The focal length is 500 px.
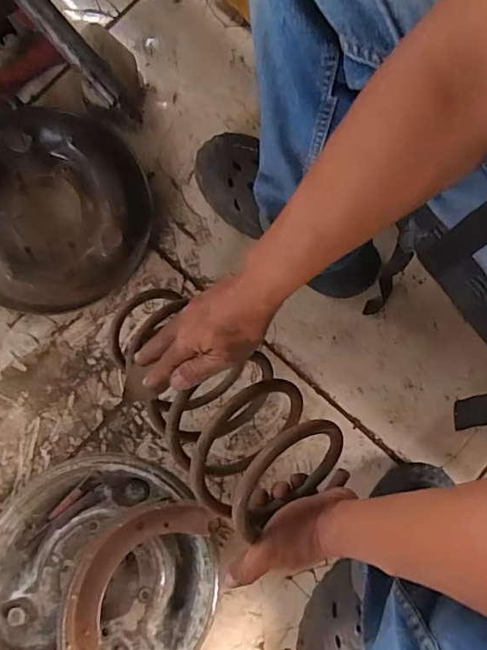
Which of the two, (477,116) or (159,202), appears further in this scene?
(159,202)

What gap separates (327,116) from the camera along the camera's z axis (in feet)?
1.410

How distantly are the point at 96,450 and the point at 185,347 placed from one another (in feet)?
0.947

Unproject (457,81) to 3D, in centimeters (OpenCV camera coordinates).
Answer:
(11.5, -13.0, 26.1)

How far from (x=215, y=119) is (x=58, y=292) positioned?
1.072ft

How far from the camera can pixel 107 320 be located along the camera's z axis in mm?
680

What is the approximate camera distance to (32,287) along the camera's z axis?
65.9 centimetres

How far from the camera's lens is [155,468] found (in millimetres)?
616

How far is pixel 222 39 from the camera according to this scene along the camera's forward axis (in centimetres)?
74.1

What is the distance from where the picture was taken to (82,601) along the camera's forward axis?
1.840 ft

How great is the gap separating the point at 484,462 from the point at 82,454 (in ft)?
1.683

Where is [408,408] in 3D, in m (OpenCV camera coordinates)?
(0.217, 0.110, 0.646)

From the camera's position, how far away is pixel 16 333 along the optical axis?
0.680 metres

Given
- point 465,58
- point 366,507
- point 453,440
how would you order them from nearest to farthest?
point 465,58 → point 366,507 → point 453,440

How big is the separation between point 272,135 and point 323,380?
0.320 meters

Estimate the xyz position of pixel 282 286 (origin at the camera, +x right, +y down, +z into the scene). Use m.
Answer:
(0.031, -0.031, 0.397)

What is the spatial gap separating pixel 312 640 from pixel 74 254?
55.4 centimetres

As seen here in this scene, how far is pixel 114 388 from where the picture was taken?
670mm

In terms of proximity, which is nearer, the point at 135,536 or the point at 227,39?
the point at 135,536

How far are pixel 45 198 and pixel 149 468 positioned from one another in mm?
393

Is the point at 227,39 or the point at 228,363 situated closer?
the point at 228,363

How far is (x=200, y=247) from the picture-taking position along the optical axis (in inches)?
27.37

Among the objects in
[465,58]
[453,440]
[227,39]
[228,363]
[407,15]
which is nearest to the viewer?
[465,58]
